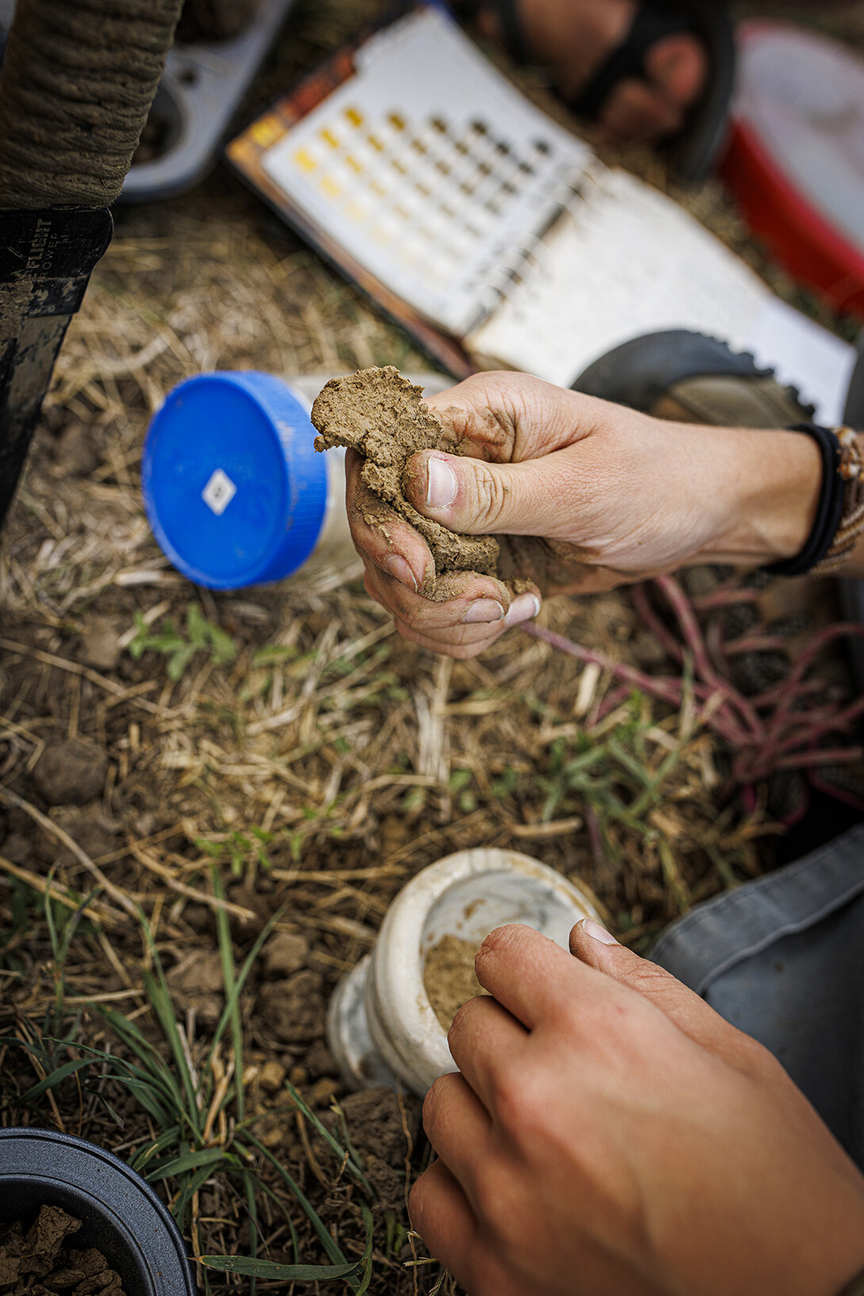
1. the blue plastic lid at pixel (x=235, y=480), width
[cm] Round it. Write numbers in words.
nine centimetres
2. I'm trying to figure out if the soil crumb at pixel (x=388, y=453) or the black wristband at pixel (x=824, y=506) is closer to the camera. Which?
the soil crumb
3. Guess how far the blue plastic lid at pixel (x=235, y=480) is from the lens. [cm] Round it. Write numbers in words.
forty-three centimetres
